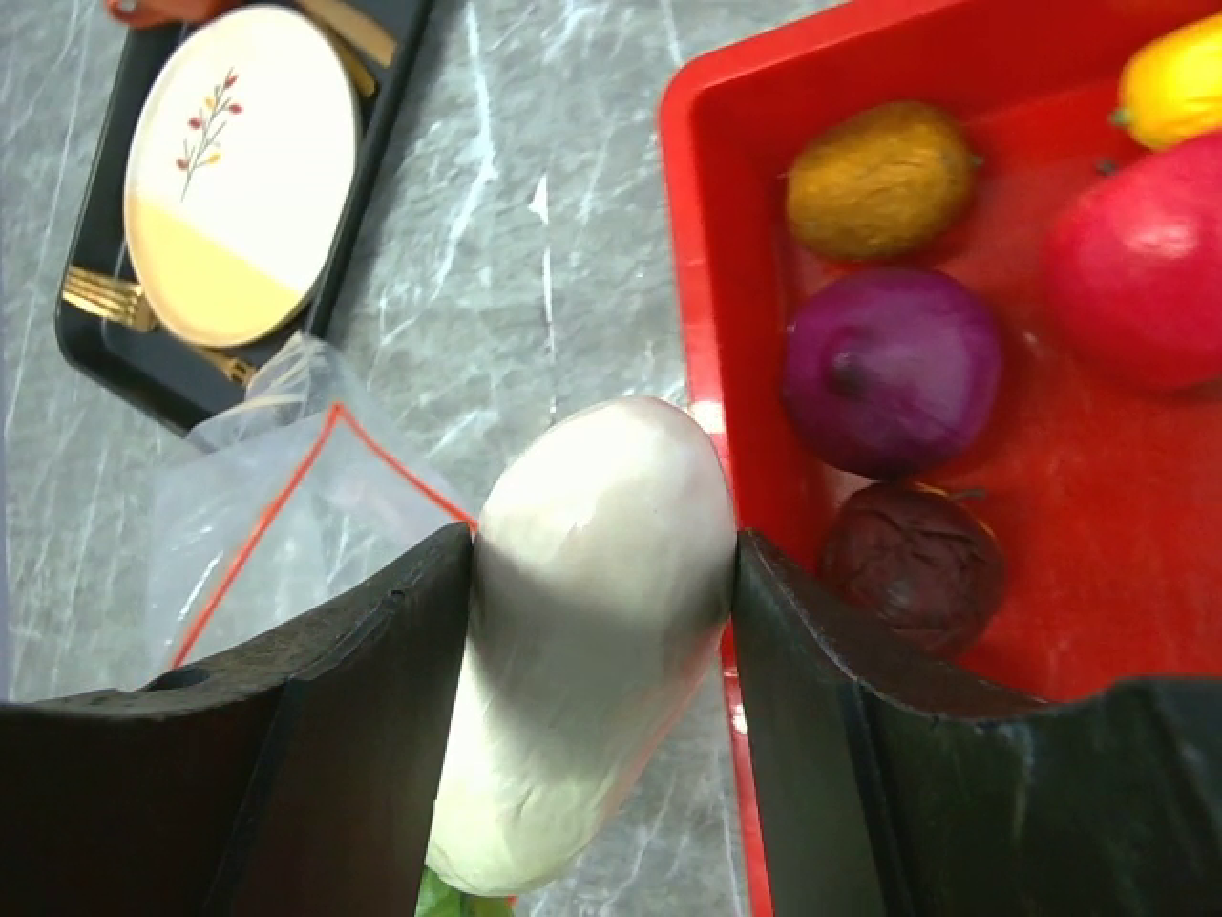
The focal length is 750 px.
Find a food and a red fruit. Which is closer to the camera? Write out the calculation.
Food: pixel (875, 190), depth ≈ 26.9 cm
Red fruit: pixel (1135, 247), depth ≈ 21.1 cm
Compare the depths: 21.1 < 26.9
Closer to the camera: red fruit
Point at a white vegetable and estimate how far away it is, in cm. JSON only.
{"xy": [604, 543], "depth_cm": 13.2}
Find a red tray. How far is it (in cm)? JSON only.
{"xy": [1100, 478], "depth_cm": 27.4}
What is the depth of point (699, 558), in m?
0.137
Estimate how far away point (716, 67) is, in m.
0.264
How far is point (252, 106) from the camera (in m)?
0.462
